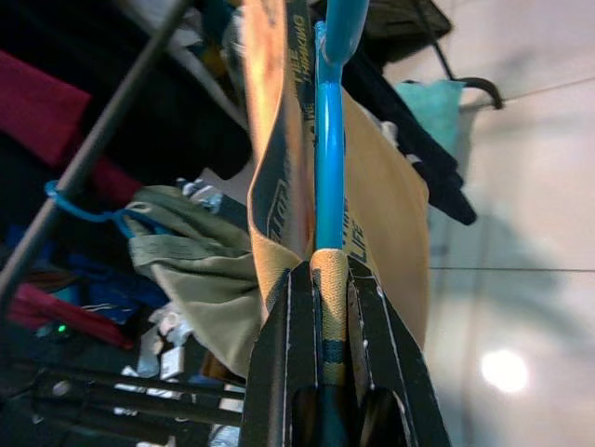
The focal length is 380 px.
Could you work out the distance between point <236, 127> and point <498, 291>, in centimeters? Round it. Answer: Approximately 72 centimeters.
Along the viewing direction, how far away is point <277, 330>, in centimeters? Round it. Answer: 8 centimeters.
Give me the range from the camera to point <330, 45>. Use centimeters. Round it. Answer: 13 centimeters.
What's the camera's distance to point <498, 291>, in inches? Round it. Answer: I'd say 36 inches.
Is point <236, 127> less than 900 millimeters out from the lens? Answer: yes
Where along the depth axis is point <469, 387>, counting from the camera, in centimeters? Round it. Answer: I'd say 85 centimeters.
